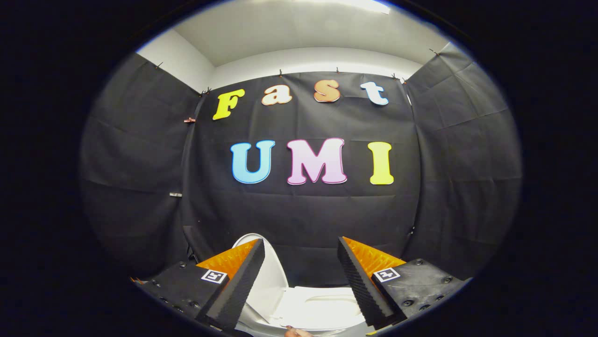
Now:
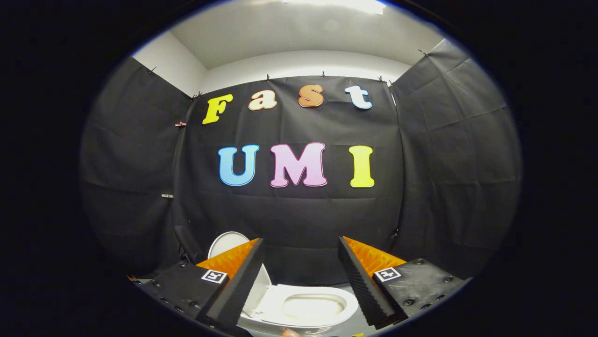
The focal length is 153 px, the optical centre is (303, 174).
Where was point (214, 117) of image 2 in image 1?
[225, 113]
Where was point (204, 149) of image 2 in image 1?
[215, 145]
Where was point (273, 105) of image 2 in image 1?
[287, 99]
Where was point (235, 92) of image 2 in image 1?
[247, 87]
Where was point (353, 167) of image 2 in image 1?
[372, 164]
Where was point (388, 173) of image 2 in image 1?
[406, 170]
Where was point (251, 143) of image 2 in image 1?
[266, 139]
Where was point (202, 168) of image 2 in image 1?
[213, 165]
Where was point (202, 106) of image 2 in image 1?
[212, 101]
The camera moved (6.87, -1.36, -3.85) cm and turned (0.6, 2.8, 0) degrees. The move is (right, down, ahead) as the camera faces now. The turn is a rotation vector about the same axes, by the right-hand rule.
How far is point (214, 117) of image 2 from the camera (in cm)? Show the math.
Same point in image 1: (225, 113)
Lens distortion: too large to triangulate
Depth ~ 114.4 cm
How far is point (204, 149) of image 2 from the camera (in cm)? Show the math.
Same point in image 1: (215, 145)
Lens distortion: too large to triangulate
Depth ~ 108.2 cm
